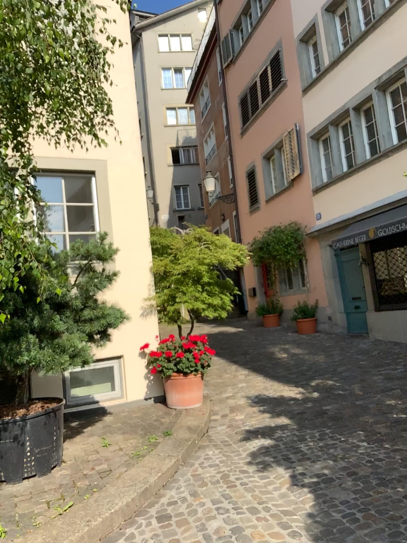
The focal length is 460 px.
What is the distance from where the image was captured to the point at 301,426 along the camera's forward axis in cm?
445

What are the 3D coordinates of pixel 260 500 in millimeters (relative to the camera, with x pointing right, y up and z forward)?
(378, -1545, 3053)

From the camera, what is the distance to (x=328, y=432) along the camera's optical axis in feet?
13.7

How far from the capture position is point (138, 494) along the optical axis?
10.6ft

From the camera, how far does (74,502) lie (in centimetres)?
303

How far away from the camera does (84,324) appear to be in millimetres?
3707

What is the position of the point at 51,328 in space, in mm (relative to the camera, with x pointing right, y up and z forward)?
(-1200, -460, 3561)

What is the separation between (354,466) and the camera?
3428 millimetres

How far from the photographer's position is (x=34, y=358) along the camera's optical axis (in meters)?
3.57

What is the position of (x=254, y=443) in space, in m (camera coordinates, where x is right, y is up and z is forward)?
(0.45, -1.57, 4.13)

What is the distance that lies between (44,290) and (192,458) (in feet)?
6.12

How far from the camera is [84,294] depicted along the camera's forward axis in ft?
12.3

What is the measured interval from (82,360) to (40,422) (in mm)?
558

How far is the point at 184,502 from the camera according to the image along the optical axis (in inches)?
124
